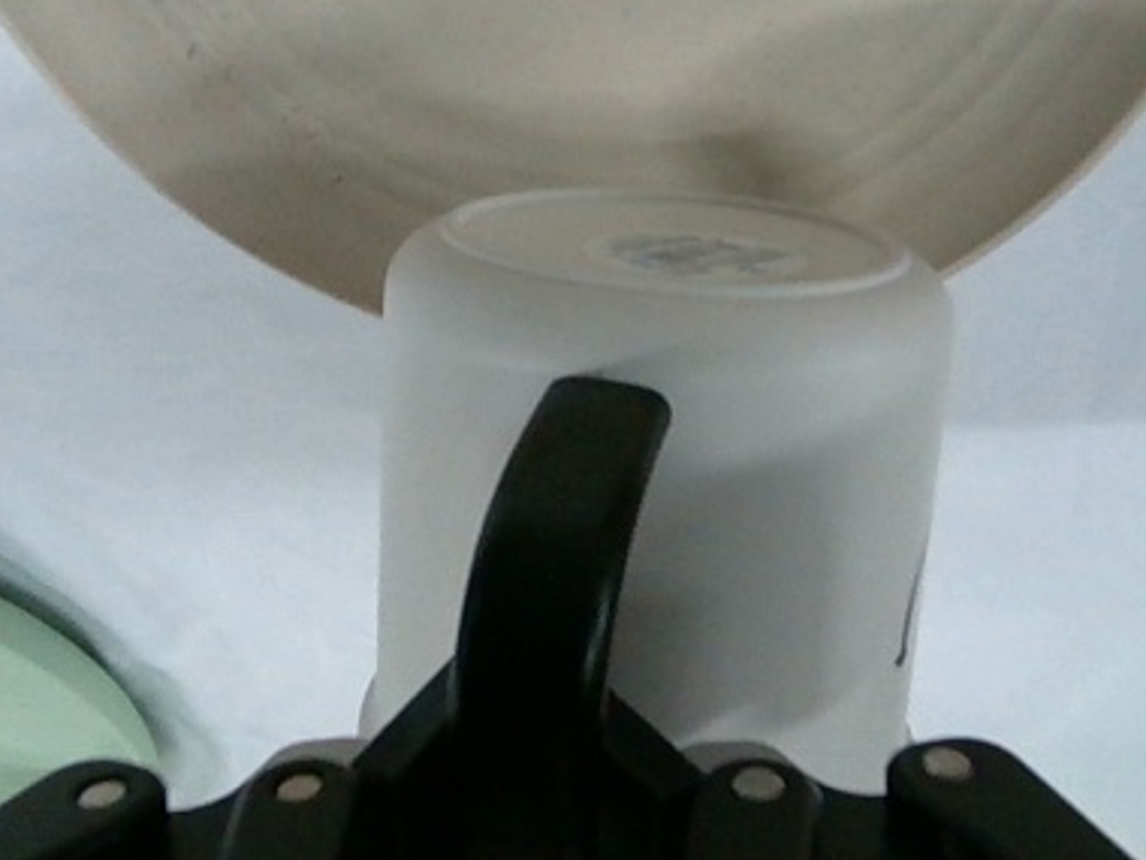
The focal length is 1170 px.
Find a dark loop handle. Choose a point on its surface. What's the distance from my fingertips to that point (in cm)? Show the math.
Where the fingertips would meet: pixel (521, 686), depth ≈ 16.4 cm
Dark loop handle: pixel (547, 571), depth ≈ 11.9 cm
Forward = object depth - fingertip depth = 11.9 - 16.4 = -4.5 cm
Right of the fingertips ≈ 0.6 cm
Down from the fingertips ≈ -2.8 cm
Straight-line distance = sqrt(forward^2 + right^2 + down^2) = sqrt((-4.5)^2 + 0.6^2 + (-2.8)^2) = 5.3 cm
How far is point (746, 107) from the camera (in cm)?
23.6
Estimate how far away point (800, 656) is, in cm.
15.1
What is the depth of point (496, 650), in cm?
11.8
